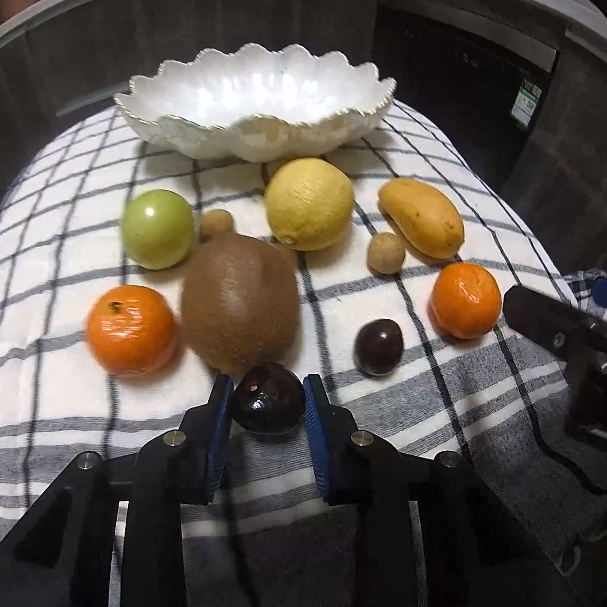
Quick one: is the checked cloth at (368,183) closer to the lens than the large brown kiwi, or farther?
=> farther
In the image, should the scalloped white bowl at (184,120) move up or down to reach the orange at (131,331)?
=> down
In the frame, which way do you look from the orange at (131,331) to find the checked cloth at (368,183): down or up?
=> up
